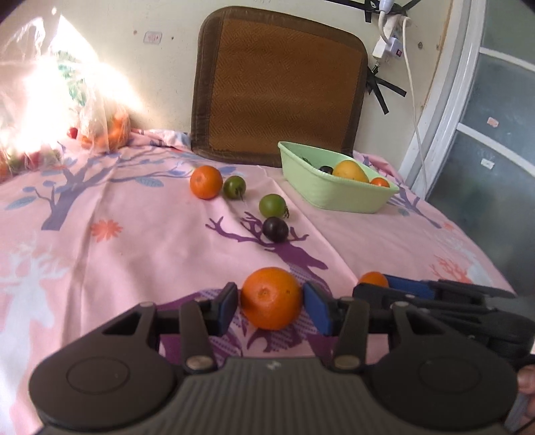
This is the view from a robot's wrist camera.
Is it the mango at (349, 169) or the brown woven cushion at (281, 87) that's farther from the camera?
The brown woven cushion.
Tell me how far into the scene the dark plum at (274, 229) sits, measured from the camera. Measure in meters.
0.234 meters.
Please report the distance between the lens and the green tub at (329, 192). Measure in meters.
0.319 meters.
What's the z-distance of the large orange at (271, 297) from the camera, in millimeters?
137 millimeters.
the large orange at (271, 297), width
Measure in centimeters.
3.6 centimeters.
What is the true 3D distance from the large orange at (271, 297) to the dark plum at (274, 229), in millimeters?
104 millimeters.
